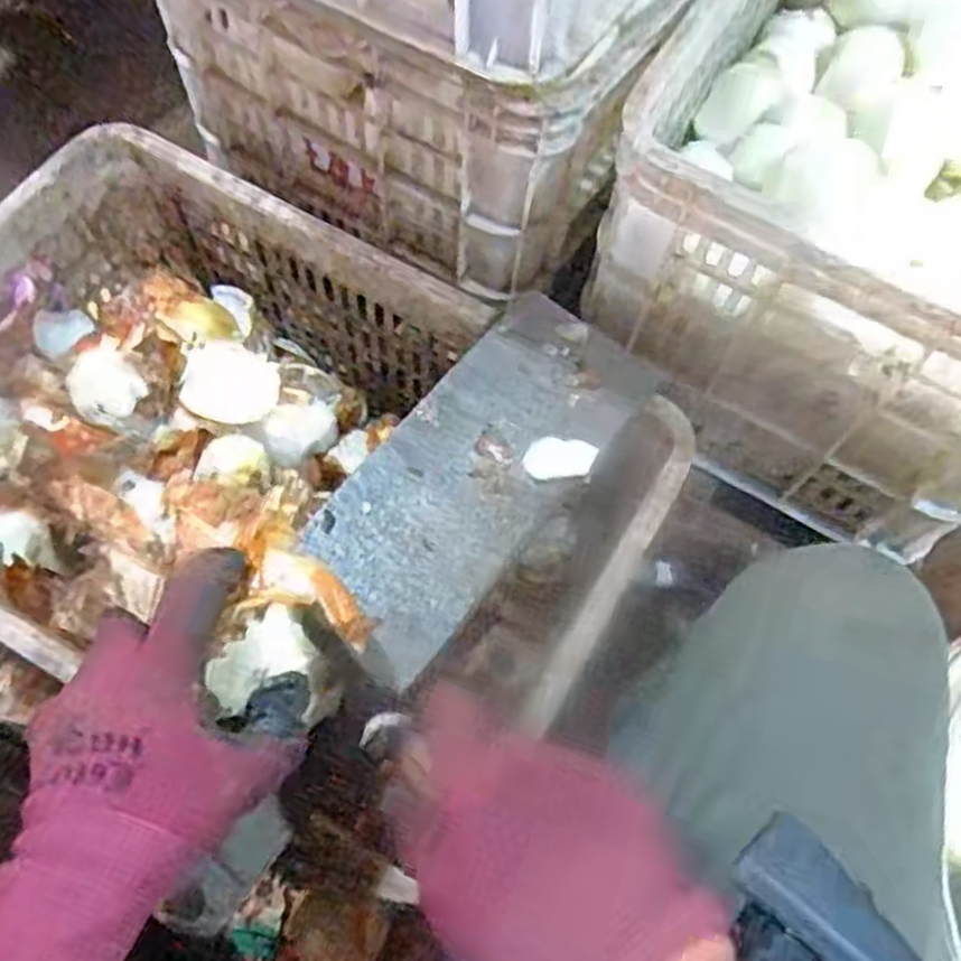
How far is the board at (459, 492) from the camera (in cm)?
52.2
